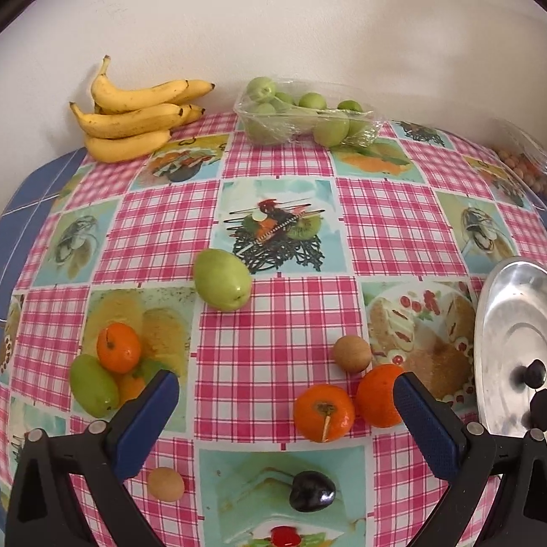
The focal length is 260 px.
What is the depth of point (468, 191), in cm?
26.1
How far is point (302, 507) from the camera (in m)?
0.12
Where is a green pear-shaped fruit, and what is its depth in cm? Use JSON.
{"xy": [223, 280], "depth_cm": 16.6}
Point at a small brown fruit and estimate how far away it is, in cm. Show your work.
Pixel: (351, 352)
Endpoints: (339, 367), (364, 340)
Size in pixels = √((364 - 339)² + (367 - 340)²) = 37 px
Actual size ≈ 2.4 cm
Depth = focal length × actual size / size in pixels = 260 × 2.4 / 37 = 16.9 cm
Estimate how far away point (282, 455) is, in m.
0.15
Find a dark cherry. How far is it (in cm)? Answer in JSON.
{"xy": [312, 491], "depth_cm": 12.0}
